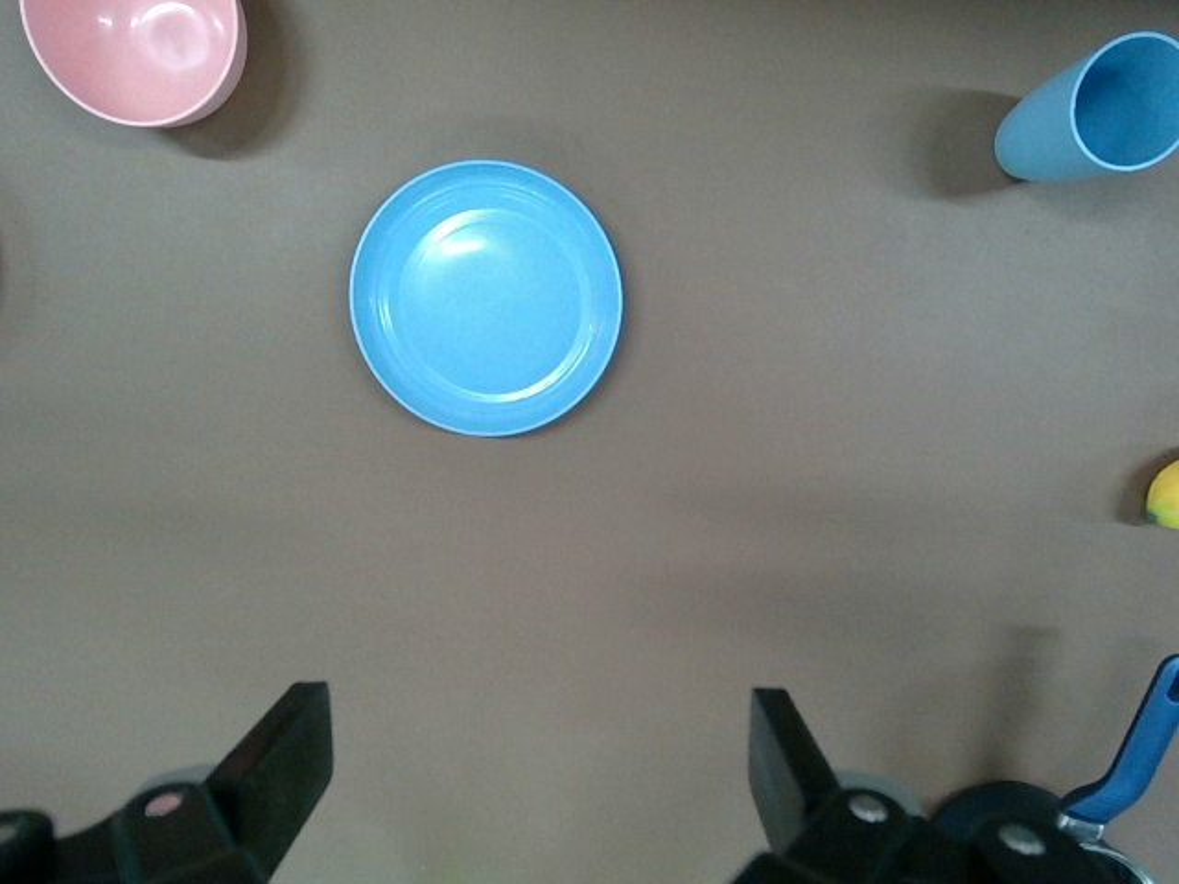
Input: Moving sideways at a steady speed, the deep pink bowl at (140, 63) would exit the picture quickest by heading which way, left or right?
Output: Left
Input: Left or right: which direction should I push the deep pink bowl at (140, 63) to close its gap with the photo's centre line?
Output: Right
